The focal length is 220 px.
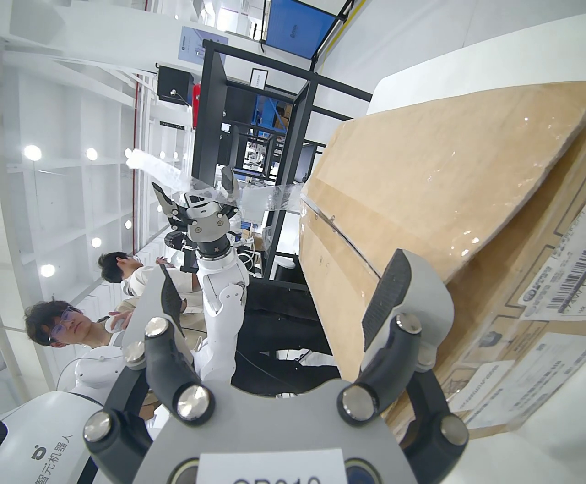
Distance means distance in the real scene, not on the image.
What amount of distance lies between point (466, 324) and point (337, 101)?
9.550 feet

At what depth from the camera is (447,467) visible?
0.201 feet

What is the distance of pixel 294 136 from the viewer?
868 millimetres

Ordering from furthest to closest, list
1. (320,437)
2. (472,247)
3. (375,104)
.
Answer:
(375,104), (472,247), (320,437)

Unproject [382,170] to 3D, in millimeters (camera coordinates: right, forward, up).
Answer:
(72, 161, 58)

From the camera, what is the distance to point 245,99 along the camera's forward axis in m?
3.35

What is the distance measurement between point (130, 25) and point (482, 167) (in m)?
4.89

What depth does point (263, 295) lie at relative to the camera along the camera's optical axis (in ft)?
3.67

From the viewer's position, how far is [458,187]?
0.381 ft

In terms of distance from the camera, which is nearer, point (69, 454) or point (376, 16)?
point (69, 454)

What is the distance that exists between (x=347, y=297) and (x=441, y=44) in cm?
165.9

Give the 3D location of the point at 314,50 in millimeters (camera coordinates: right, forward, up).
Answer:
(448, 3186, 3055)

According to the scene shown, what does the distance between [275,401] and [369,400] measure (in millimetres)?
27

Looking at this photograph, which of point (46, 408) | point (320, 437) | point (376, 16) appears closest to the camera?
point (320, 437)

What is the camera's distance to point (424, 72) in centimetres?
39.6

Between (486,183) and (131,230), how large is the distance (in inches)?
254.70

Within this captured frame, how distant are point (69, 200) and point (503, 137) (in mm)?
5281

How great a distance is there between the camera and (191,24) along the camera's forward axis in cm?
295.9

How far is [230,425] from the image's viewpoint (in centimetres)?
6.2

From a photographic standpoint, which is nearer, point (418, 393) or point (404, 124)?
point (418, 393)

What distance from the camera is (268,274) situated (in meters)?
0.95

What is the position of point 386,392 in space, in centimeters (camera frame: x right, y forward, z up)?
(3.0, 6.5, -4.2)
